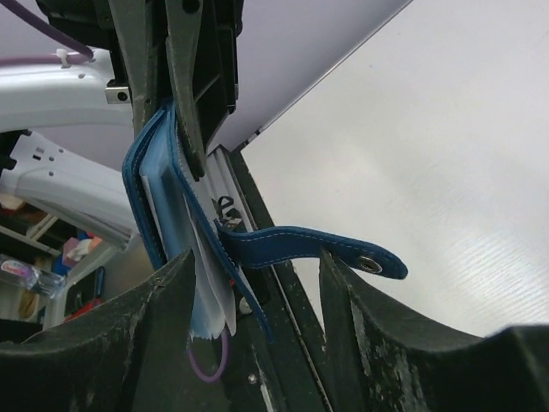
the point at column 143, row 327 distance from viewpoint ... 8.6 cm
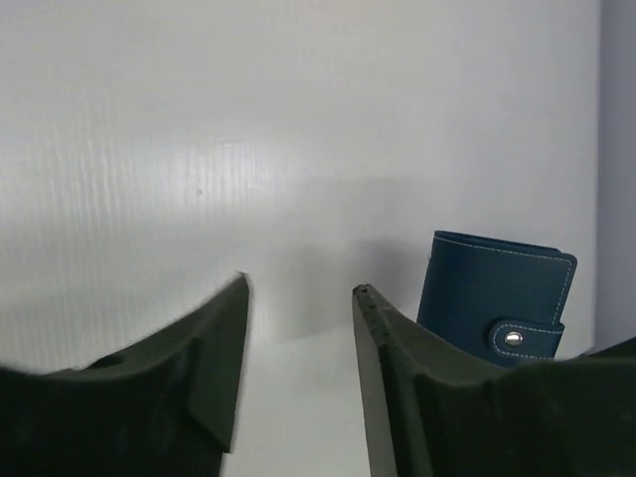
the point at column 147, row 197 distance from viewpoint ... 22.0 cm
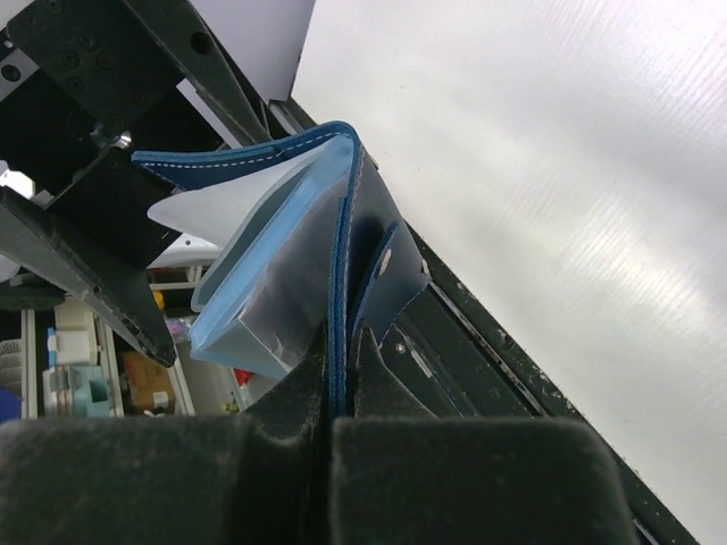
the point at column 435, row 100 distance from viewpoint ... 42.7 cm
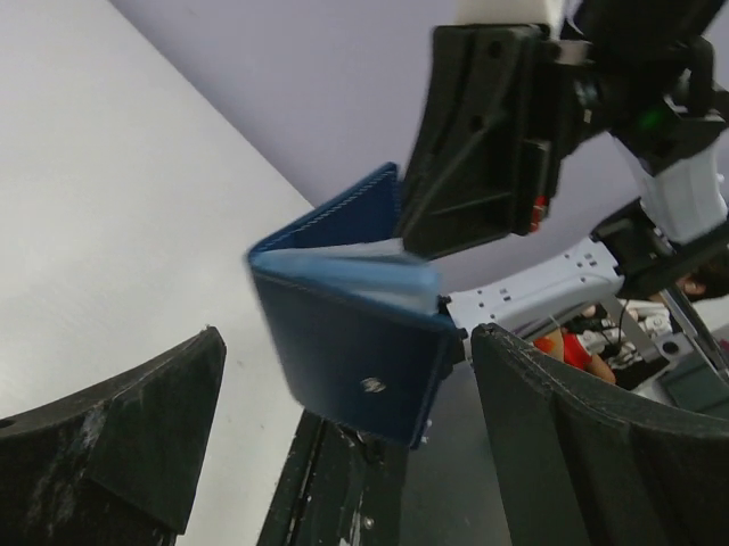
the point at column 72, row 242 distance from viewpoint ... 38.2 cm
